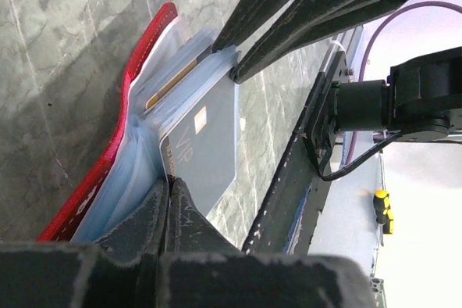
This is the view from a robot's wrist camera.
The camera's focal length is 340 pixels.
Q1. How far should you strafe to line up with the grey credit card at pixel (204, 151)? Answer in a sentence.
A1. Taken left-right from the claw, the grey credit card at pixel (204, 151) is located 1.4cm to the right.

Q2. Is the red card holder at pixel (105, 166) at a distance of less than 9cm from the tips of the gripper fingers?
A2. yes

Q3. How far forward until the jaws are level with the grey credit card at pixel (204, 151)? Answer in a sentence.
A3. Ignoring sideways offset, the grey credit card at pixel (204, 151) is ahead of the fingertips along the gripper's pointing direction by 2.0cm.

